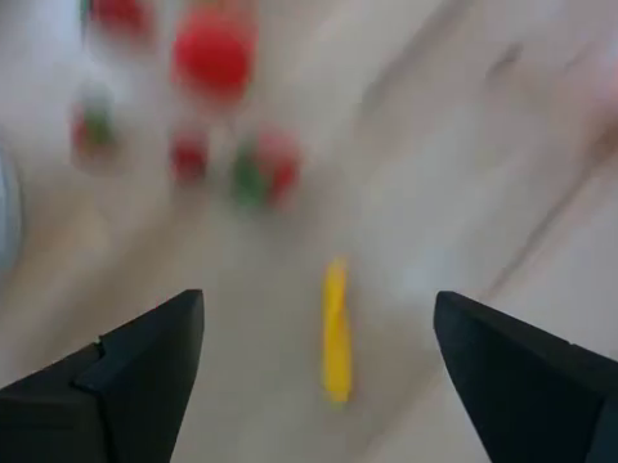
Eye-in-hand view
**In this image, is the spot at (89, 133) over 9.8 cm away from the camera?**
yes

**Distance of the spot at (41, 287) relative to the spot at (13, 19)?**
Roughly 16.7 cm in a straight line.

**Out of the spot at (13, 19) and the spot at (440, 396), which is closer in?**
The spot at (440, 396) is in front.

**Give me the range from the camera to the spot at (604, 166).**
Approximately 22.2 cm.

